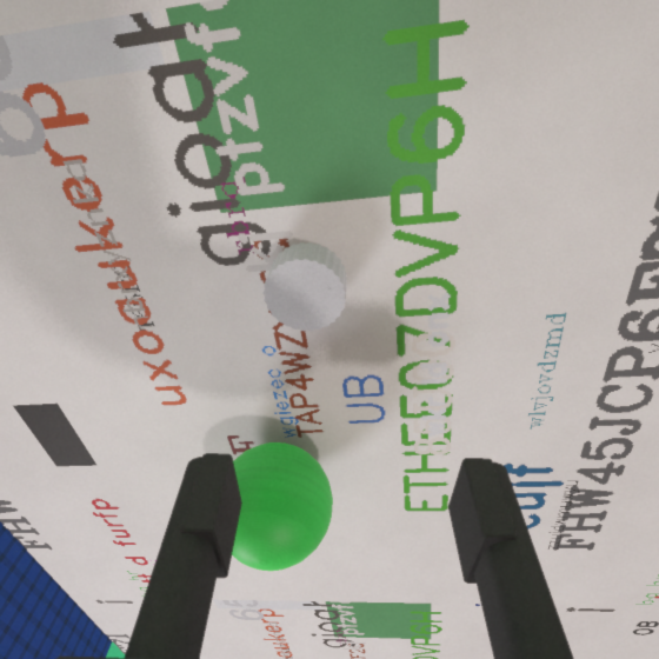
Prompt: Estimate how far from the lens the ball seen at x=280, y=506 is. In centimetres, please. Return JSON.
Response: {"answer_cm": 18.7}

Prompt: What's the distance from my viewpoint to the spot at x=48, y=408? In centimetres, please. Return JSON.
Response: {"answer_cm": 22.9}

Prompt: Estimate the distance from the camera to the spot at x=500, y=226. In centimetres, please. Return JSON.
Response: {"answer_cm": 15.7}

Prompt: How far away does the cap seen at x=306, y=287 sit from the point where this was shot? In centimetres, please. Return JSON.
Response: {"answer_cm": 16.0}

